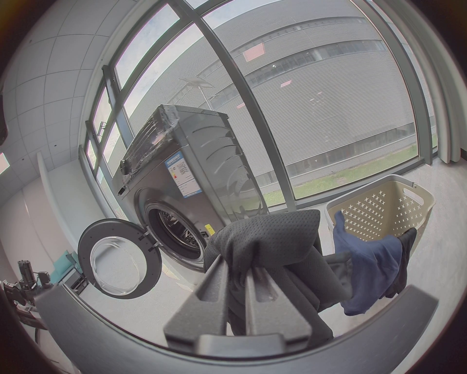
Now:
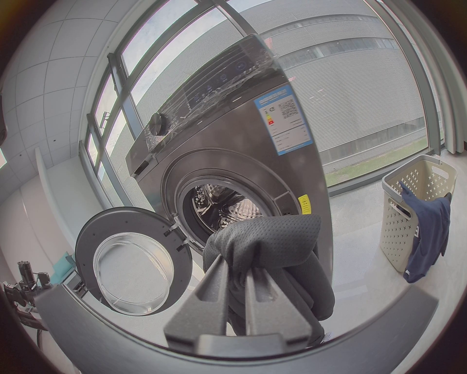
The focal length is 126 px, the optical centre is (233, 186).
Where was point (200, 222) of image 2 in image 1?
[167, 231]
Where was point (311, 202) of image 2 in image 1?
[213, 229]
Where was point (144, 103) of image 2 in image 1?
[135, 117]
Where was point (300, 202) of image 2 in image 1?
[207, 228]
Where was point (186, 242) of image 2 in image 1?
[156, 245]
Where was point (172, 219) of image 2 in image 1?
[145, 228]
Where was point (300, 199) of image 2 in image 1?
[206, 226]
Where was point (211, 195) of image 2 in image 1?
hidden
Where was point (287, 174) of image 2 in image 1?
[193, 210]
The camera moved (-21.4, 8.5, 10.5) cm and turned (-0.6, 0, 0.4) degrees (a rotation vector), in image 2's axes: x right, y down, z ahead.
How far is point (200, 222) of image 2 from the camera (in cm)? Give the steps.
Match in image 1: (167, 231)
Lens distortion: too large to triangulate
Estimated depth ≈ 49.5 cm
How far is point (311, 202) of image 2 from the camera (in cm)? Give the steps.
Match in image 1: (213, 229)
Lens distortion: too large to triangulate
Estimated depth ≈ 23.7 cm
